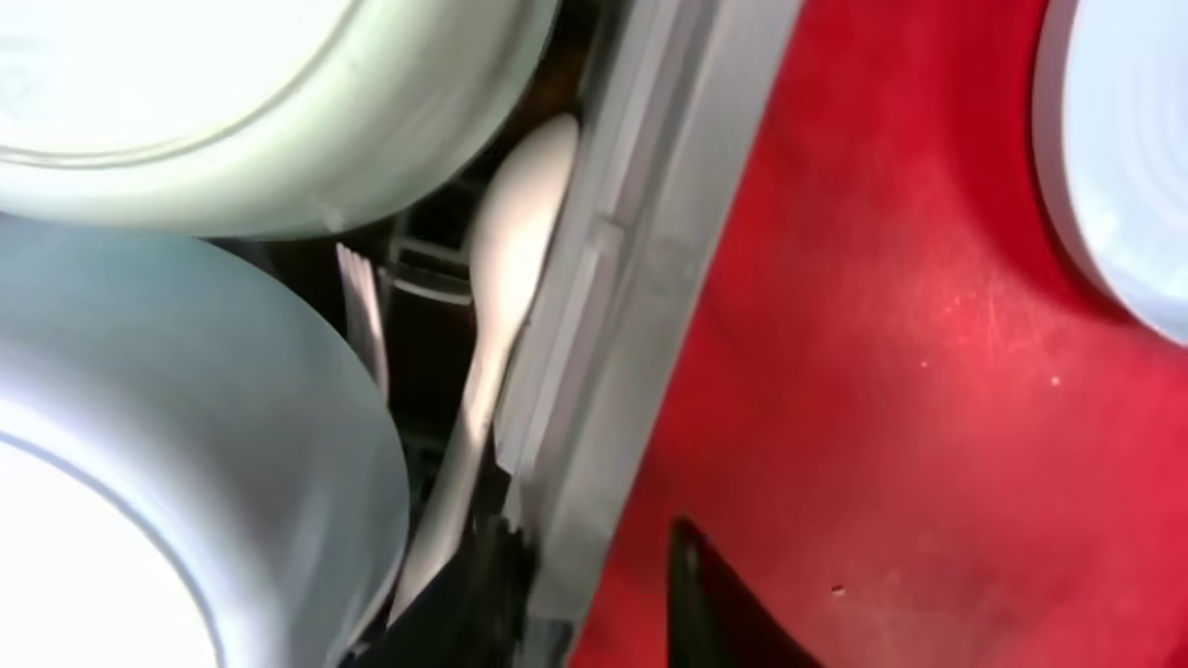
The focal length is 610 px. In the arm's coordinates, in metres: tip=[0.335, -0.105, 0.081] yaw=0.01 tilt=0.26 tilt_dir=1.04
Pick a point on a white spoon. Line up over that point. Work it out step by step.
White spoon: pixel (511, 221)
Spot straight below the gripper: (590, 549)
Offset right in the image: about -0.012 m
Offset up in the image: about 0.049 m
Image right, in the arm's axes = (cos(yaw), sin(yaw)) = (cos(0.01), sin(0.01)) = (1.000, 0.010)
Image up, in the arm's axes = (-sin(yaw), cos(yaw)) = (-0.010, 1.000)
Move = offset right * image right + offset up * image up = -0.012 * (1.000, 0.010) + 0.049 * (-0.010, 1.000) = (-0.012, 0.049) m
Goal = tip + move = (0.335, -0.105) + (-0.012, 0.049) = (0.323, -0.056) m
Distance to move = sqrt((-0.012)^2 + 0.049^2) = 0.050 m
Lined up before moving (within 0.02 m)? 0.050 >= 0.02, so no
